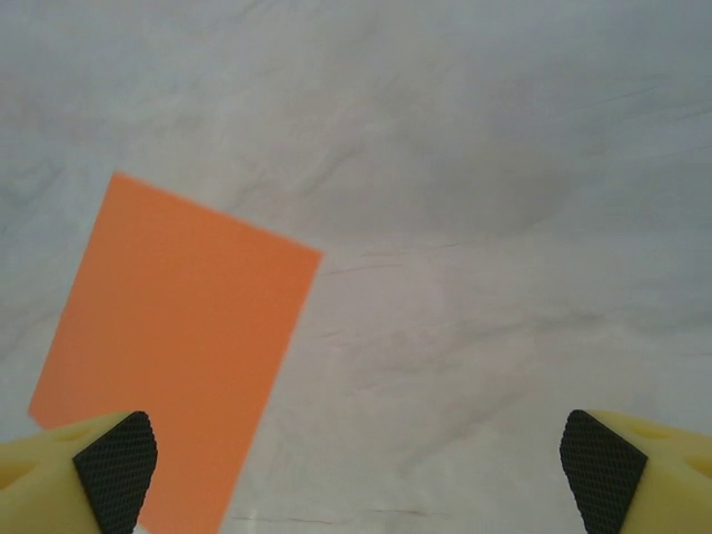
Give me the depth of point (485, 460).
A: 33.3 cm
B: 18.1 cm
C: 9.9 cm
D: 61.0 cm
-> B
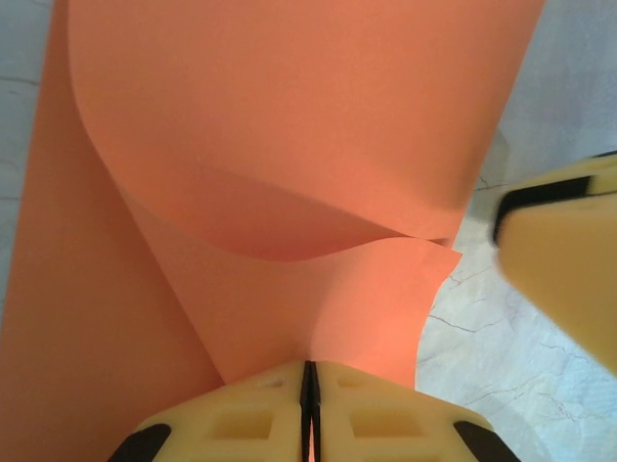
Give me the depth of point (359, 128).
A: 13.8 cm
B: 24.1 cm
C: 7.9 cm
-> C
